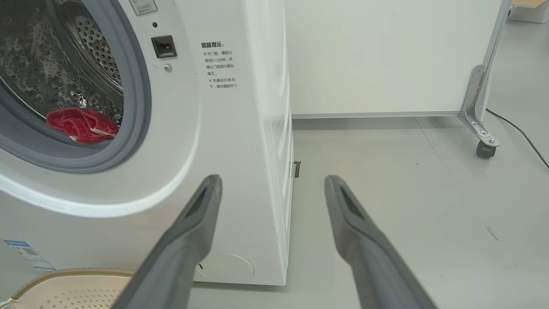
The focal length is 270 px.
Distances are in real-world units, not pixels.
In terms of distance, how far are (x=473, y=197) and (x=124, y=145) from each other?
766 mm

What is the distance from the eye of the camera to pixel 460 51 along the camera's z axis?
781 mm

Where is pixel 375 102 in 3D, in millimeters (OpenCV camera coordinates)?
(327, -166, 881)

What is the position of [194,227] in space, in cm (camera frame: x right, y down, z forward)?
(-2.6, 2.3, 8.1)

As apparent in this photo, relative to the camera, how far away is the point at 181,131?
315mm

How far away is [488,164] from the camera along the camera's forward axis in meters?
0.750

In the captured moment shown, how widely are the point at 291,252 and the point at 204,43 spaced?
17.79 inches

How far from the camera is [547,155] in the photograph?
2.500 feet

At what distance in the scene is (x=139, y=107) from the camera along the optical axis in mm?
299

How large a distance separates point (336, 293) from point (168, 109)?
0.427 metres

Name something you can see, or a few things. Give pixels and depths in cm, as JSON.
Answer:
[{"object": "castor", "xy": [482, 150], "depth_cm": 76.5}]

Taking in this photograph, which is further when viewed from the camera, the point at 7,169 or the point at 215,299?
the point at 215,299

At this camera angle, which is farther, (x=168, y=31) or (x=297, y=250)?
(x=297, y=250)

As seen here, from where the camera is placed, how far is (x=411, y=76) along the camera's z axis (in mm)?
826

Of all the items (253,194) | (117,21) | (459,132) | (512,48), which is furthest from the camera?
(512,48)

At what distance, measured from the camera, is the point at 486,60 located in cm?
78.6

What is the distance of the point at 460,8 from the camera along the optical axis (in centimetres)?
73.3

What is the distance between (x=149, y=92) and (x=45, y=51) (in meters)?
0.473
